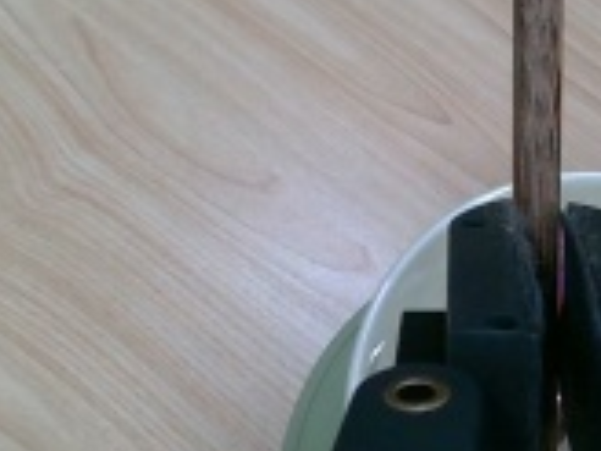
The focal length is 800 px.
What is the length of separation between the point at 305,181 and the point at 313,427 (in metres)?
0.08

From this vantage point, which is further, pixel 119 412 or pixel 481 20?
pixel 481 20

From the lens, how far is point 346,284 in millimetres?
250

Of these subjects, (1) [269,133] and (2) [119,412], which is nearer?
(2) [119,412]

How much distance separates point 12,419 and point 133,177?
81mm

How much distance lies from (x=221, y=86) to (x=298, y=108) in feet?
0.09

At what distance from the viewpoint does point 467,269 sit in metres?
0.09

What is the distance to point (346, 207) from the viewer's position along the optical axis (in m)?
0.26

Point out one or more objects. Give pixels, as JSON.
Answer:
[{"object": "chopstick", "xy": [536, 27]}]

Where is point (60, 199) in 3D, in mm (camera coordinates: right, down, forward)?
(-72, -8, 268)

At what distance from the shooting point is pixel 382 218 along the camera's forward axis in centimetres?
26.2

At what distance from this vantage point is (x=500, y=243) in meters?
0.09

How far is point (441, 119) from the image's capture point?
28.3cm

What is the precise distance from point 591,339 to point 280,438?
0.16 metres

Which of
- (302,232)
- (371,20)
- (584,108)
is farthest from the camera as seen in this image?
(371,20)

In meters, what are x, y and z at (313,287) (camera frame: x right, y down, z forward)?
(0.005, 0.019, 0.249)

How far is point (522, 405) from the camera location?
74mm

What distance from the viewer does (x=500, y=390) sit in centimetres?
7.4
